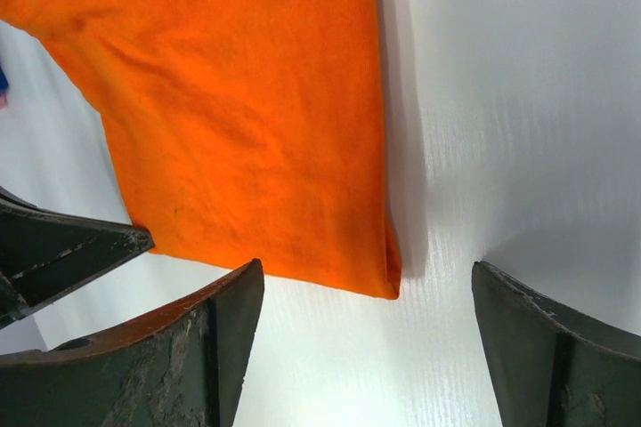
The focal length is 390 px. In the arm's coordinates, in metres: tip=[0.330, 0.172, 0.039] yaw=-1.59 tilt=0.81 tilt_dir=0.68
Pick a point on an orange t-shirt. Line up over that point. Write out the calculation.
Orange t-shirt: at (229, 84)
Spot straight below the gripper: (392, 254)
Offset right in the picture ≈ -0.083 m
Offset up in the picture ≈ 0.069 m
Picture right, in the arm's axes = (cos(yaw), sin(yaw)) = (cos(-1.59), sin(-1.59)) = (-0.019, -1.000)
Picture up, in the arm's axes = (-sin(yaw), cos(yaw)) = (1.000, -0.019)
Move = offset right · picture right + offset up · picture up = -0.083 · (-0.019, -1.000) + 0.069 · (1.000, -0.019) = (0.071, 0.082) m
Target = tip + move = (0.330, 0.172) + (0.071, 0.082) = (0.401, 0.254) m
Length of the move = √(0.071² + 0.082²) = 0.108 m
Lined up to begin with (within 0.02 m)? 0.108 ≥ 0.02, so no
